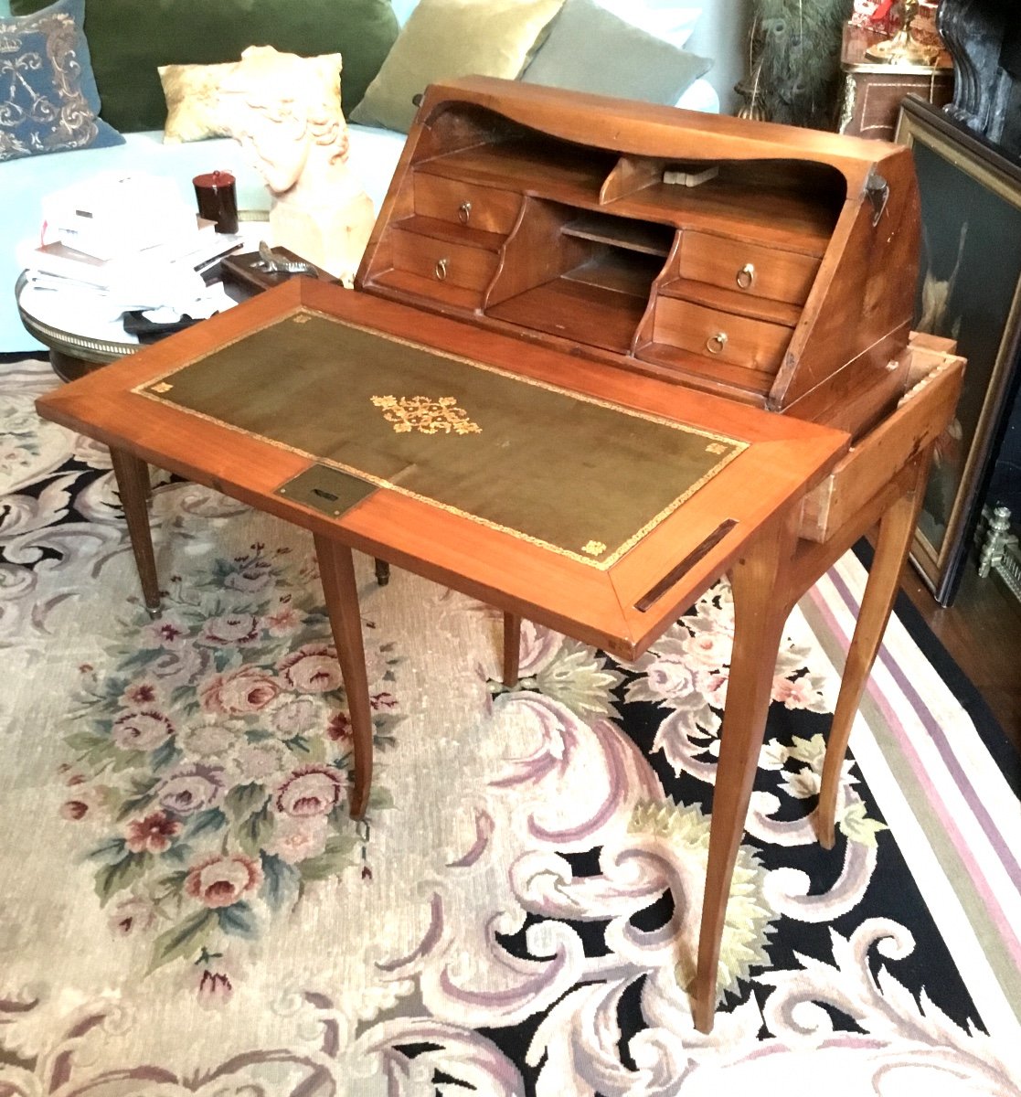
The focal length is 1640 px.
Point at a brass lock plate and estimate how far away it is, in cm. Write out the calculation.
Position in the image: (325, 489)
Edge pixels: (278, 488), (377, 489)
Apparent span = √((377 - 278)² + (489 - 488)²) = 99 px
Physical span ≈ 9.4 cm
Distance = focal length · physical span / apparent span = 1640 · 9.4 / 99 = 155.7 cm
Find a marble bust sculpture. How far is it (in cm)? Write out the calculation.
Position in the image: (302, 154)
Edge pixels: (262, 46), (347, 283)
Apparent span = √((347 - 262)² + (283 - 46)²) = 252 px
Physical span ≈ 35.9 cm
Distance = focal length · physical span / apparent span = 1640 · 35.9 / 252 = 233.6 cm
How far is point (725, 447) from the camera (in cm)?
160.0
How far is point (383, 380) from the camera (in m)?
1.742
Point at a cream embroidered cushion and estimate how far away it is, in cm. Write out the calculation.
Position in the image: (207, 98)
Edge pixels: (168, 111), (339, 54)
Apparent span = √((339 - 168)² + (111 - 54)²) = 180 px
Physical span ≈ 39.7 cm
Distance = focal length · physical span / apparent span = 1640 · 39.7 / 180 = 361.7 cm
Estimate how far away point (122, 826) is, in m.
2.151
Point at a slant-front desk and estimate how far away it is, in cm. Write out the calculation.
Position in the image: (578, 395)
Edge pixels: (38, 401), (953, 388)
Apparent span = √((953 - 38)² + (401 - 388)²) = 915 px
Physical span ≈ 94.9 cm
Distance = focal length · physical span / apparent span = 1640 · 94.9 / 915 = 170.1 cm
